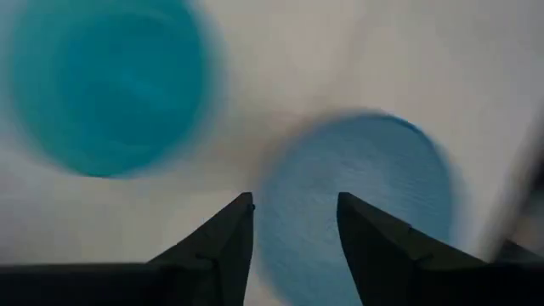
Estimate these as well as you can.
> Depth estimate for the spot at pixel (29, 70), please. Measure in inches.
7.4 in
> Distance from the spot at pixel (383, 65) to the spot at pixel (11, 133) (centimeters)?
28.0 cm
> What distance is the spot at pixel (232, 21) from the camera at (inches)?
7.9 in
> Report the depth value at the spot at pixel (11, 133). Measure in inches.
7.5 in
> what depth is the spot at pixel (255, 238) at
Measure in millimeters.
224 mm
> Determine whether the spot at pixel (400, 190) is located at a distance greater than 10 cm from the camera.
yep
